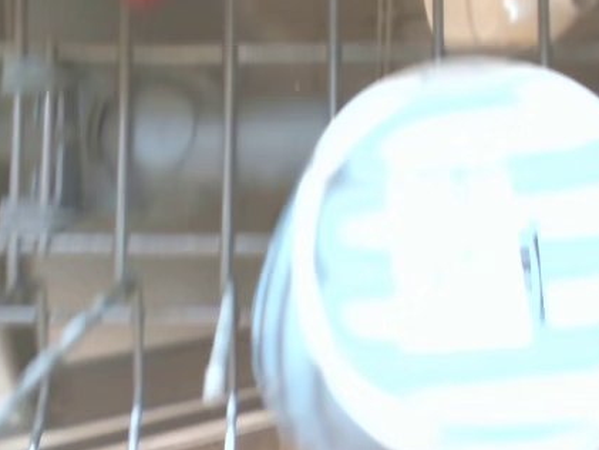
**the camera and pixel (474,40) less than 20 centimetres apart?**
No.

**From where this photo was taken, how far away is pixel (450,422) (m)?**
I'd estimate 0.155 metres.

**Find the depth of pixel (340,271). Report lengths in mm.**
Looks like 161 millimetres.

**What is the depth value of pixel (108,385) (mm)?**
Roughly 503 millimetres from the viewpoint.

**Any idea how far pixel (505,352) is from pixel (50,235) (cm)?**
Straight line: 15.0 centimetres.

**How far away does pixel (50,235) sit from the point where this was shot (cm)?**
25.6 centimetres from the camera.

